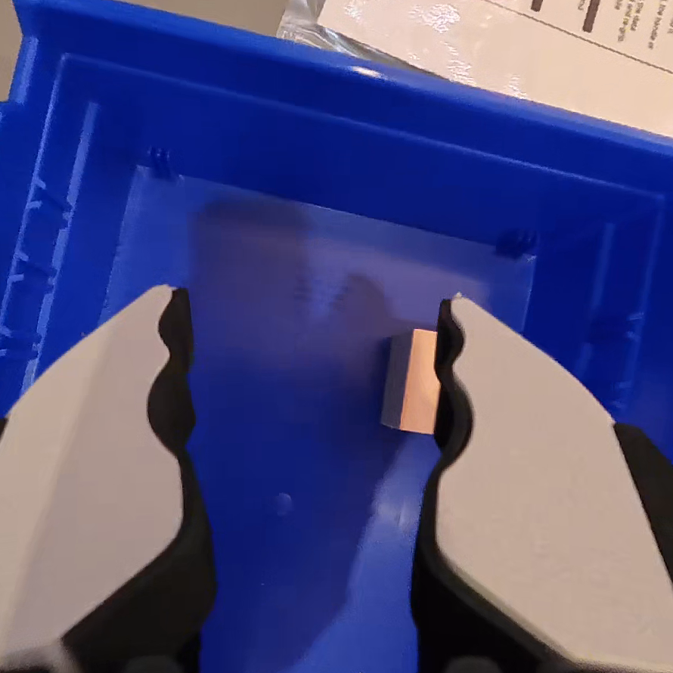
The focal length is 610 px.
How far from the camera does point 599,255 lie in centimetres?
23.3

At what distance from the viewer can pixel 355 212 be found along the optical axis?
0.891 ft

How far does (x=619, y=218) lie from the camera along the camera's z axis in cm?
22.7

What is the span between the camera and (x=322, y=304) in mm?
268

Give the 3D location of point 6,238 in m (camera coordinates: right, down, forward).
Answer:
(-0.096, -0.028, 0.175)

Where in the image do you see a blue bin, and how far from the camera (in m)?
(377, 92), 0.180 m

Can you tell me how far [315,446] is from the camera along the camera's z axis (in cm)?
26.3

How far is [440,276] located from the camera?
275 mm

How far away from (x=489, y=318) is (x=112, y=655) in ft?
0.27

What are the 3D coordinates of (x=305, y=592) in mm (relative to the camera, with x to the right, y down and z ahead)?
(-14, 110, 259)

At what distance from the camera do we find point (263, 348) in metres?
0.26

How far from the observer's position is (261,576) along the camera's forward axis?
25.7 cm
